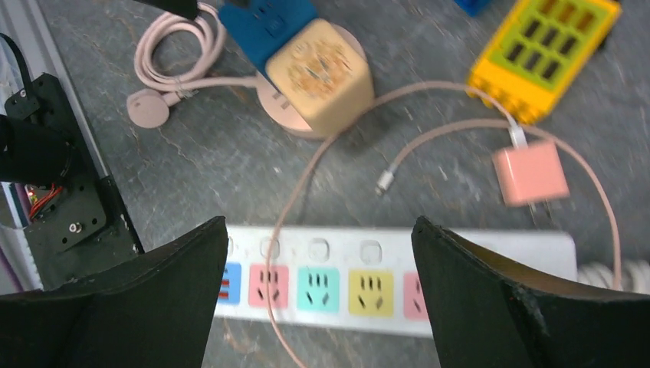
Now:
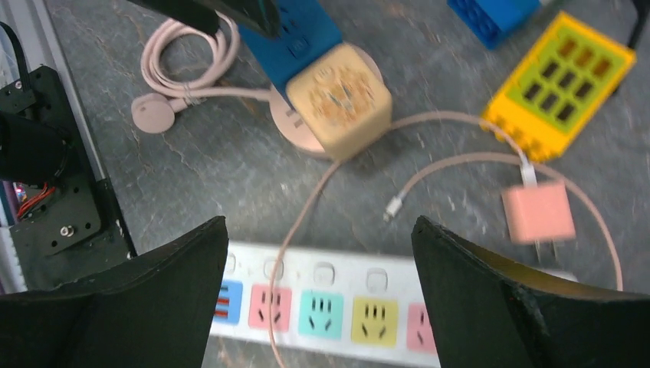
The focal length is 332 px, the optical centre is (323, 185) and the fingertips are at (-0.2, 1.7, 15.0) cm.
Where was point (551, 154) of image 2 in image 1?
[539, 114]
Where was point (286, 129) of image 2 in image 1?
[274, 112]
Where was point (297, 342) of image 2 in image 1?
[296, 318]
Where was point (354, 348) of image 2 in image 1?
[353, 320]
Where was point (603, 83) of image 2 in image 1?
[587, 37]
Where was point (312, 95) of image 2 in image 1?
[290, 71]
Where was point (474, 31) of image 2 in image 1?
[455, 0]
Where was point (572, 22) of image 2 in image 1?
out of view
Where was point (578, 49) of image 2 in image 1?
[559, 5]
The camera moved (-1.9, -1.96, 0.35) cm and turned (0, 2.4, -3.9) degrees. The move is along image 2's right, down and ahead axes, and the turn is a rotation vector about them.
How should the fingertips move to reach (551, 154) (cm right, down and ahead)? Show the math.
Same point in image 1: (539, 114)
Lens distortion: small
Without the rotation = (539, 114) rotated by (0, -2.4, 3.9) degrees = (524, 130)
Shift in x = 524 - 551 = -27 px
Pixels from centre = 524 - 323 = 201 px
Depth = (focal length × move right - pixels from centre × move ahead) / shift = (332 × (-1.9) - 201 × 0.35) / (-27) = (-630.8 - 70.35) / (-27) = -701.15 / (-27) = 26.0 cm
Right of the camera ≈ 18.1 cm
Down from the camera ≈ -2.4 cm
From the fingertips = (right, down, depth) - fingertips = (18.1, -2.4, 26.0) - (-0.2, 1.7, 15.0) = (18.3, -4.1, 11.0) cm
If I closed now, would that point be between the fingertips? no
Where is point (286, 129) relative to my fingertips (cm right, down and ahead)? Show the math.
Same point in image 1: (274, 112)
Lens distortion: small
Without the rotation = (274, 112) rotated by (0, -2.4, 3.9) degrees = (265, 108)
Shift in x = 265 - 286 = -21 px
Pixels from centre = 265 - 323 = -58 px
Depth = (focal length × move right - pixels from centre × move ahead) / shift = (332 × (-1.9) - (-58) × 0.35) / (-21) = (-630.8 - (-20.3)) / (-21) = -610.5 / (-21) = 29.1 cm
Right of the camera = (x - centre x) × depth / focal length = (286 - 323) × 29.1 / 332 = -3.2 cm
Down from the camera = (y - centre y) × depth / focal length = (129 - 185) × 29.1 / 332 = -4.9 cm
From the fingertips = (right, down, depth) - fingertips = (-3.2, -4.9, 29.1) - (-0.2, 1.7, 15.0) = (-3.0, -6.6, 14.1) cm
If I closed now, would that point be between the fingertips? no
